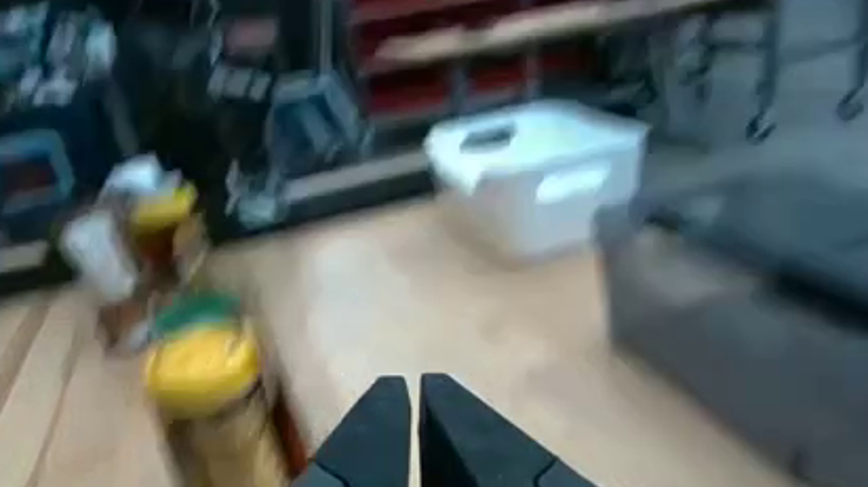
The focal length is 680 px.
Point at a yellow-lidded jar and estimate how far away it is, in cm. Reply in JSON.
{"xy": [203, 367], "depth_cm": 26.7}
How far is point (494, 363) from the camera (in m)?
0.43
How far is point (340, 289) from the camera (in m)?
0.58
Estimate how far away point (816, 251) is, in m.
0.41
